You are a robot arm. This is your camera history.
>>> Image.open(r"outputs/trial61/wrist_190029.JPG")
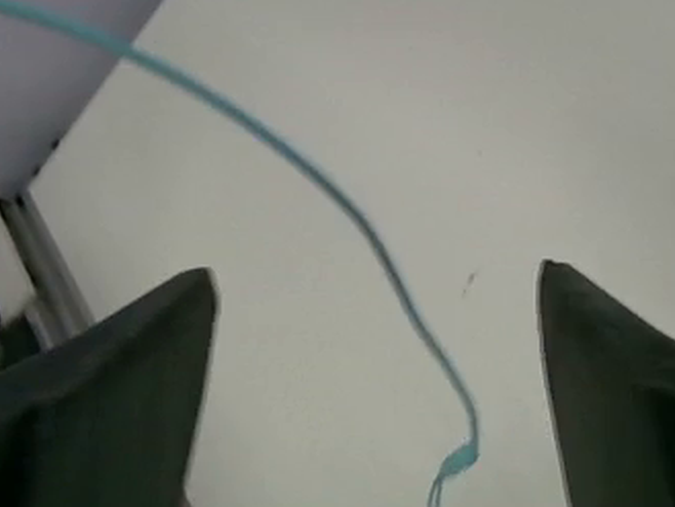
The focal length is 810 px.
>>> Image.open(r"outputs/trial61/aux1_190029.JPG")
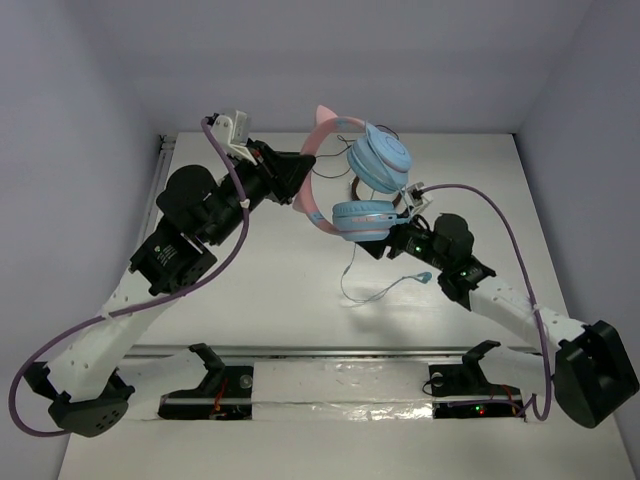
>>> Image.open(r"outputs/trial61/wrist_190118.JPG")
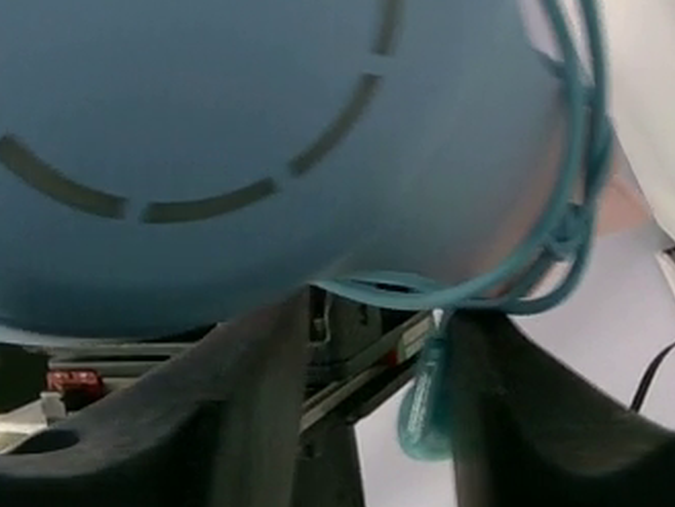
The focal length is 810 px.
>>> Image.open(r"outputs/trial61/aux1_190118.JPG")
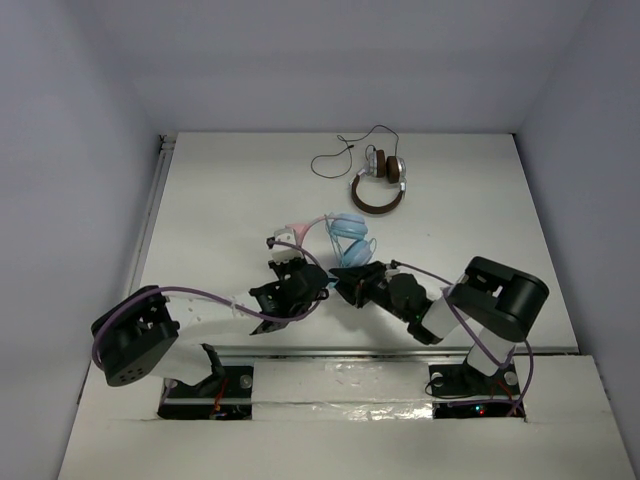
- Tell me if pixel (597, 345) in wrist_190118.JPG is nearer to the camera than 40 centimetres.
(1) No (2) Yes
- (1) No
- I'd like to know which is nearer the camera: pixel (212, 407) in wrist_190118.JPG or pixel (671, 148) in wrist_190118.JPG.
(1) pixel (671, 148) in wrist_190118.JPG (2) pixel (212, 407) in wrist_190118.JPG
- (2) pixel (212, 407) in wrist_190118.JPG
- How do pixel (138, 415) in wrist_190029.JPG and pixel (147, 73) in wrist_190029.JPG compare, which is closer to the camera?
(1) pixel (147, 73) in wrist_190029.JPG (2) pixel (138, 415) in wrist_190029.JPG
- (2) pixel (138, 415) in wrist_190029.JPG
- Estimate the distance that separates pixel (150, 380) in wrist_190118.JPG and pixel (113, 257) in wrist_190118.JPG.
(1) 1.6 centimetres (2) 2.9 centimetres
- (1) 1.6 centimetres
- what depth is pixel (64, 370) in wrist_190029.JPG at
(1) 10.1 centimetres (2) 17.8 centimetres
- (1) 10.1 centimetres
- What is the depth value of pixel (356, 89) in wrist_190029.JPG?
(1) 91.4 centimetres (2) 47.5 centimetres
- (2) 47.5 centimetres
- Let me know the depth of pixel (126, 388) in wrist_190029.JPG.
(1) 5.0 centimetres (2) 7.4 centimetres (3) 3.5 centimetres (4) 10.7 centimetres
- (4) 10.7 centimetres
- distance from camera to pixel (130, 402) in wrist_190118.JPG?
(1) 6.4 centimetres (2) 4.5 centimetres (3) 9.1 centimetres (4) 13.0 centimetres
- (3) 9.1 centimetres
